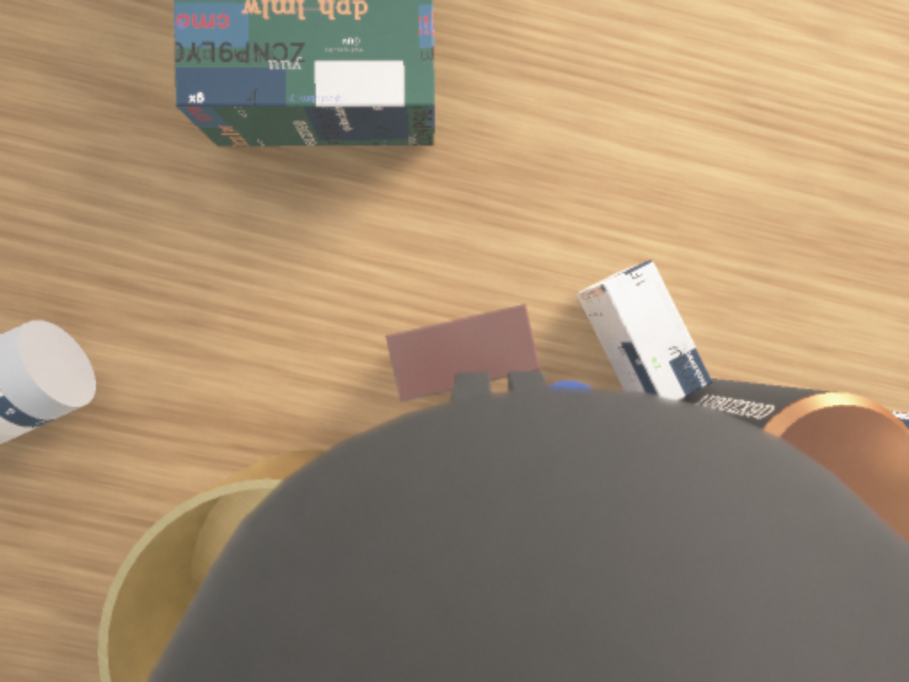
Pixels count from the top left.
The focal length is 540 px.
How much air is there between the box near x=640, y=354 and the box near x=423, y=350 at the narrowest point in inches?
2

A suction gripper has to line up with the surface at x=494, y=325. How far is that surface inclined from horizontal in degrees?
0

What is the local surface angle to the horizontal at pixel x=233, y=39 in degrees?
0

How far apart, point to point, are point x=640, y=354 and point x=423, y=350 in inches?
5

